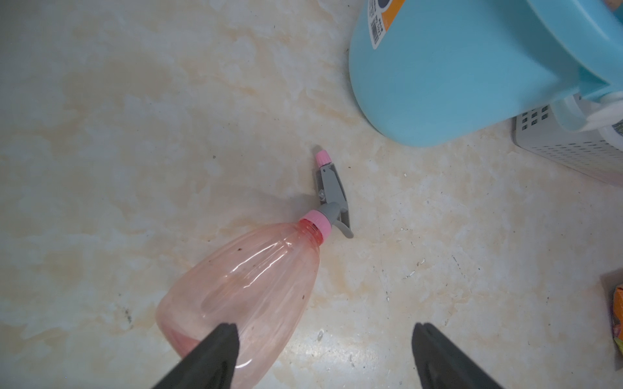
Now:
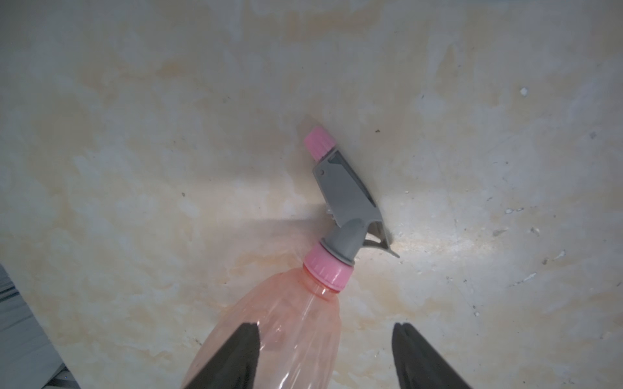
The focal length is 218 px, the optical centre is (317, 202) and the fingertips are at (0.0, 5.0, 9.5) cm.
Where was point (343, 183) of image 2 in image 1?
[333, 181]
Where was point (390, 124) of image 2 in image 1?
[355, 167]
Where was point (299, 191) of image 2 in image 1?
[300, 183]
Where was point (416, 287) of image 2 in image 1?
[356, 270]
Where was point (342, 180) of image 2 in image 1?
[332, 179]
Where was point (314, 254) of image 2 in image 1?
[312, 212]
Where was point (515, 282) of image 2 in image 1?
[406, 276]
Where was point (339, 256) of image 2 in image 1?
[327, 218]
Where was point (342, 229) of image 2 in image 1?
[329, 204]
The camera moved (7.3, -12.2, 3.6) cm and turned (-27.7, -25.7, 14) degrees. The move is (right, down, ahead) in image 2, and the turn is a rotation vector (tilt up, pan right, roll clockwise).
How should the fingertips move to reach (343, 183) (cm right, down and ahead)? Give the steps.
Same point in image 1: (333, 181)
Lens distortion: small
Without the rotation = (333, 181) rotated by (27.7, 25.7, -14) degrees = (435, 24)
Shift in y = 24 − 183 = -159 px
Pixels from centre = 24 − 202 = -178 px
Depth = (focal length × move down − pixels from centre × move ahead) / shift = (218 × (-12.2) − (-178) × 3.6) / (-159) = (-2659.6 − (-640.8)) / (-159) = -2018.8 / (-159) = 12.7 cm
Right of the camera = (x − centre x) × depth / focal length = (343 − 317) × 12.7 / 218 = 1.5 cm
Down from the camera = (y − centre y) × depth / focal length = (183 − 202) × 12.7 / 218 = -1.1 cm
Offset = (right, down, depth) − fingertips = (1.5, -1.1, 12.7) − (0.0, 5.0, 9.5) = (1.5, -6.1, 3.2) cm
Is that point where the fingertips would close? no
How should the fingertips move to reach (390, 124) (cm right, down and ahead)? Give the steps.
Same point in image 1: (355, 167)
Lens distortion: small
Without the rotation = (355, 167) rotated by (27.7, 25.7, -14) degrees = (471, -19)
Shift in y = -19 − 124 = -143 px
Pixels from centre = -19 − 202 = -221 px
Depth = (focal length × move down − pixels from centre × move ahead) / shift = (218 × (-12.2) − (-221) × 3.6) / (-143) = (-2659.6 − (-795.6)) / (-143) = -1864 / (-143) = 13.0 cm
Right of the camera ≈ 4.4 cm
Down from the camera ≈ -4.4 cm
Offset = (right, down, depth) − fingertips = (4.4, -4.4, 13.0) − (0.0, 5.0, 9.5) = (4.4, -9.4, 3.5) cm
Is that point where the fingertips would close? no
